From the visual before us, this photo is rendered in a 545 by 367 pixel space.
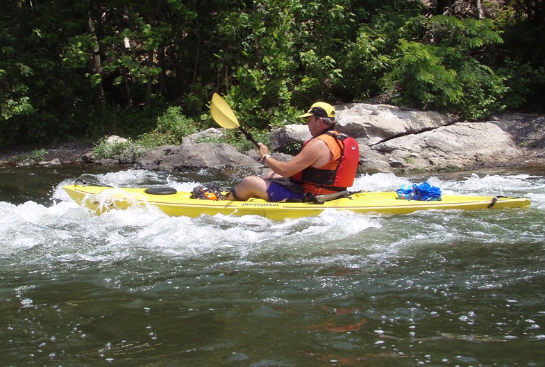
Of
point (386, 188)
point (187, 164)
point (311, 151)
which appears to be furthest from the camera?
point (187, 164)

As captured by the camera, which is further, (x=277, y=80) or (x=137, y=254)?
(x=277, y=80)

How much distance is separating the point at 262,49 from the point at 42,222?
11860 mm

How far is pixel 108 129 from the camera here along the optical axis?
22.2 metres

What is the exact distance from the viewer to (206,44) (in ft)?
76.5

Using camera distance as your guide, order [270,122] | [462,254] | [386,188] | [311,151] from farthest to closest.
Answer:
[270,122] > [386,188] > [311,151] > [462,254]

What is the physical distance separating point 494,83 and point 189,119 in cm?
571

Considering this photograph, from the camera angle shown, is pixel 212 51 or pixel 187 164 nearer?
pixel 187 164

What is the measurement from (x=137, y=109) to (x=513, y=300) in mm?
17851

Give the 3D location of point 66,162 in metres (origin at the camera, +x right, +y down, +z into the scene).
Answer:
(-3.46, -0.35, 19.62)

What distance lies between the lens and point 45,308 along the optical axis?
607cm

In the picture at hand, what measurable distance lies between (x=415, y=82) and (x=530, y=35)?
3.26 metres

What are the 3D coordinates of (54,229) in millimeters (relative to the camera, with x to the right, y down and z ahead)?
(-1773, 370, 9523)

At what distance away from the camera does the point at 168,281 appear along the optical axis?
6883mm

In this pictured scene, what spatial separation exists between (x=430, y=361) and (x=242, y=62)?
694 inches

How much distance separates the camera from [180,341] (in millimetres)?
5254

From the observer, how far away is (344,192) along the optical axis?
9992mm

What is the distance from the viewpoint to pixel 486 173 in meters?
15.6

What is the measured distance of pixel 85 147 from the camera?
2103cm

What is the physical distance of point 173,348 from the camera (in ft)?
16.8

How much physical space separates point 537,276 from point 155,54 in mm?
17909

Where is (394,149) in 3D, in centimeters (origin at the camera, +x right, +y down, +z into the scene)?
(184, -51, 1766)

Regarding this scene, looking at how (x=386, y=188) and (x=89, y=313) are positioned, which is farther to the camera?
(x=386, y=188)
